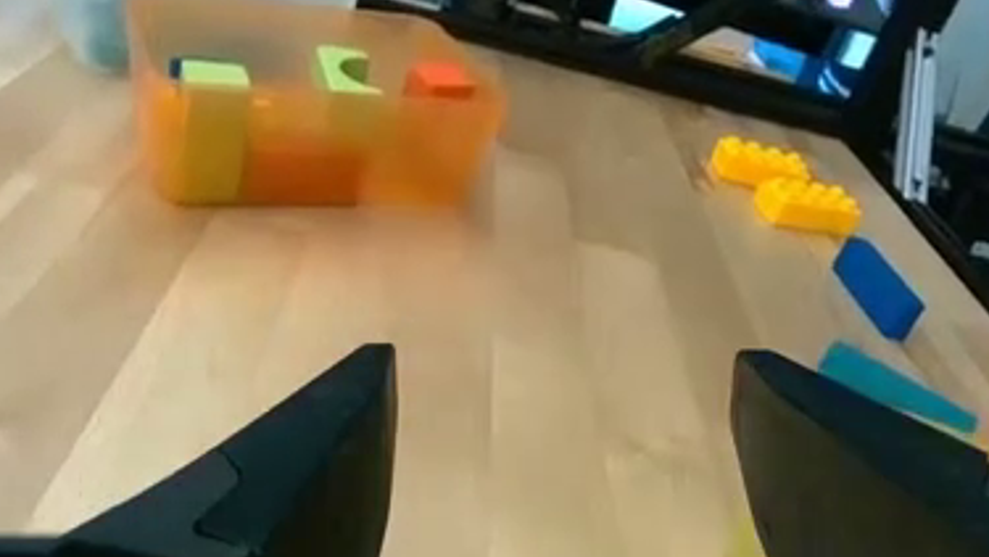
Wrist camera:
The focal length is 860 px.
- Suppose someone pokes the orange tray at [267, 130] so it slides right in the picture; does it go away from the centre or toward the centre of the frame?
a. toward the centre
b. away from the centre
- a
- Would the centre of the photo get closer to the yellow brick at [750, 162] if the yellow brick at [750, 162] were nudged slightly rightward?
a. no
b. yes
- a
